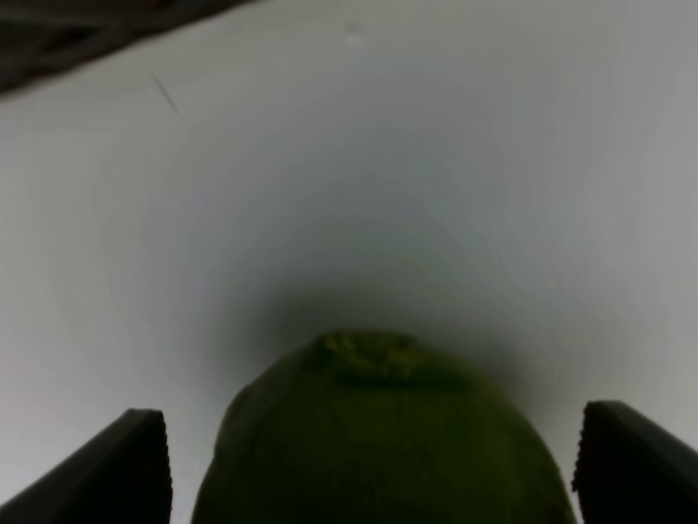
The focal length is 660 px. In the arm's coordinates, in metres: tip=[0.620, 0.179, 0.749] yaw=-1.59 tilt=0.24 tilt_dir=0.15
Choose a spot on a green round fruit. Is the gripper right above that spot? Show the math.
Green round fruit: pixel (376, 438)
Where the gripper would land: (373, 428)
Error right in the image ≈ 0.001 m
Error up in the image ≈ 0.007 m
Image right, in the arm's axes = (cos(yaw), sin(yaw)) = (cos(-1.59), sin(-1.59)) = (-0.019, -1.000)
Image up, in the arm's axes = (-sin(yaw), cos(yaw)) = (1.000, -0.019)
Move = error right × image right + error up × image up = 0.001 × (-0.019, -1.000) + 0.007 × (1.000, -0.019) = (0.007, -0.001) m
Target = tip + move = (0.620, 0.179) + (0.007, -0.001) = (0.627, 0.178) m
Length of the move = √(0.007² + (-0.001)²) = 0.007 m
Lined up (within 0.02 m)? 0.007 < 0.02, so yes
